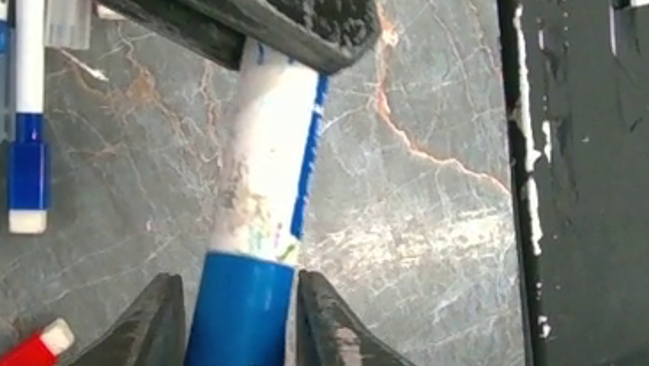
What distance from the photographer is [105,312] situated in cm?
26.9

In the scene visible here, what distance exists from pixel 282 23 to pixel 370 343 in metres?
0.05

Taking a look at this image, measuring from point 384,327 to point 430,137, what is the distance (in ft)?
0.24

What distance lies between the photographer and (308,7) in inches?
4.42

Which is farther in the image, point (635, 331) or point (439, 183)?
point (635, 331)

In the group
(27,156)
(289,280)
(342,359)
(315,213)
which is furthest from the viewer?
(315,213)

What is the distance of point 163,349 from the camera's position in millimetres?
107

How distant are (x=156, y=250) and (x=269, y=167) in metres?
0.16

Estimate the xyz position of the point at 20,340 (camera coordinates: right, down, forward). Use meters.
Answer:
(-0.109, 0.056, 0.263)

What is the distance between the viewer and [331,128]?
28.3cm

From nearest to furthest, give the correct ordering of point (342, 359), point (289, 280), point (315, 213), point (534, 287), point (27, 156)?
point (342, 359) < point (289, 280) < point (27, 156) < point (315, 213) < point (534, 287)

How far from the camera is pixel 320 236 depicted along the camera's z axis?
286 mm

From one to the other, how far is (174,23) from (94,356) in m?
0.05

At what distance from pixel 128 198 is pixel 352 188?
0.271ft

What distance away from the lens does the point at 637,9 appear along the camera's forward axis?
307 millimetres

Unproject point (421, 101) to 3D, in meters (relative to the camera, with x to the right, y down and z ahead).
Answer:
(0.035, -0.030, 0.291)

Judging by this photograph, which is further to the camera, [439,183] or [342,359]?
[439,183]

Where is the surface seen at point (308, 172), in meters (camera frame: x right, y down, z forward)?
(-0.003, -0.002, 0.123)

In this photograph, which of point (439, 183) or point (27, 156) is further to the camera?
point (439, 183)

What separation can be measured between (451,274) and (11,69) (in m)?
0.18

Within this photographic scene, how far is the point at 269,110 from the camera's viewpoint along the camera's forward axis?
0.392 ft

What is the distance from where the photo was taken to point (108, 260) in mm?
268

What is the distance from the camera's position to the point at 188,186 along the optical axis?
0.27 metres
